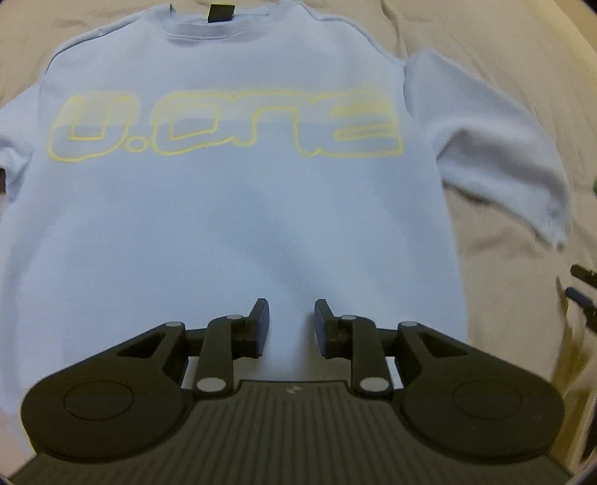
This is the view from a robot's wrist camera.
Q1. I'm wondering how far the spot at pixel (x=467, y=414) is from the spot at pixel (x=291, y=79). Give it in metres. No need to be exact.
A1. approx 0.27 metres

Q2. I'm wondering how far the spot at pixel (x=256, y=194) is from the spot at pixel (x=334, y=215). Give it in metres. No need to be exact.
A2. approx 0.06 metres

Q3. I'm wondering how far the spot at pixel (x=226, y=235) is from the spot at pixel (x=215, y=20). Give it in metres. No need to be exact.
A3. approx 0.27 metres

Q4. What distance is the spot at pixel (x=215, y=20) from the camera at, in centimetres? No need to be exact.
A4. I'd say 24 centimetres.

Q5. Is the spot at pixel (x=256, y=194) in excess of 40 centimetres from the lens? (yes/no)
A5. No

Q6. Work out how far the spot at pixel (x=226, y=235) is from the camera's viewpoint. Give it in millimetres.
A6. 177 millimetres or so.

